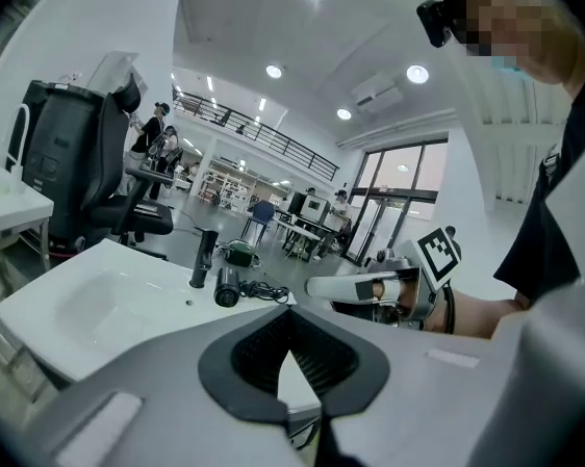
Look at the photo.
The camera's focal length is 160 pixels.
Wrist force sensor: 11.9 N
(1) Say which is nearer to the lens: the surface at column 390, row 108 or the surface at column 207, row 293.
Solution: The surface at column 207, row 293
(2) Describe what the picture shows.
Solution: A wide-angle view from a gripper in a large, bright indoor workspace, with a black device and cable on a white surface, an office chair, and people nearby.
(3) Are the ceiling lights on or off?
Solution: The ceiling lights are on.
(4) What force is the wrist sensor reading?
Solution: 11.9 N
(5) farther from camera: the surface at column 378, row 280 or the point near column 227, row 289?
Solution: The point near column 227, row 289
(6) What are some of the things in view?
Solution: Chairs, tables, people, a black cable, ceiling lights, a railing
